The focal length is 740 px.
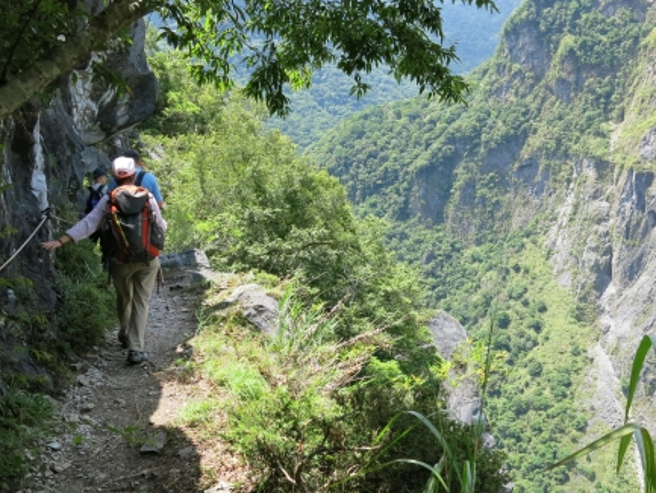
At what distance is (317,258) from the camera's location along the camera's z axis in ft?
41.4

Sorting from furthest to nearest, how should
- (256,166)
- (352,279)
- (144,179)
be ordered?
(256,166) > (352,279) > (144,179)

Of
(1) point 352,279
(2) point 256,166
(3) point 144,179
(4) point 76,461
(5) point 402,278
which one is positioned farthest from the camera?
(5) point 402,278

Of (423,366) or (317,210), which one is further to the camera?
(317,210)

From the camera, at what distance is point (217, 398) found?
19.7ft

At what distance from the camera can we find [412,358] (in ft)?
42.3

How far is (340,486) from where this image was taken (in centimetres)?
432

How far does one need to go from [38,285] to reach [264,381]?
252 cm

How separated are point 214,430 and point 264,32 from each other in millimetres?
3195

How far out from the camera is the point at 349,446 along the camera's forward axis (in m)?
4.45

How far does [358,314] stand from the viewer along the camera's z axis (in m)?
13.9

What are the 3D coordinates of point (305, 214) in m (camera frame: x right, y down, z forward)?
(-0.48, -0.67, 15.51)

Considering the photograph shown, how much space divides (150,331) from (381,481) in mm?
4687

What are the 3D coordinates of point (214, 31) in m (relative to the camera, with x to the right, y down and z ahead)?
(-0.88, -1.66, 5.64)

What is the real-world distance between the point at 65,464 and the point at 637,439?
4260mm

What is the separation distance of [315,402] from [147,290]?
2555 mm

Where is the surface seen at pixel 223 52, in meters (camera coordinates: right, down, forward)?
(-0.83, -1.54, 5.80)

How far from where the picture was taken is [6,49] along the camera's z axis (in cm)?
313

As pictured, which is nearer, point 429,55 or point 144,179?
point 429,55

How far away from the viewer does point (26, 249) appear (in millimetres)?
6955

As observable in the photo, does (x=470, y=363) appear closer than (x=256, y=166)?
Yes

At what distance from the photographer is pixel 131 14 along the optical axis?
415 centimetres

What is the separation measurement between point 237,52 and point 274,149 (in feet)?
58.9
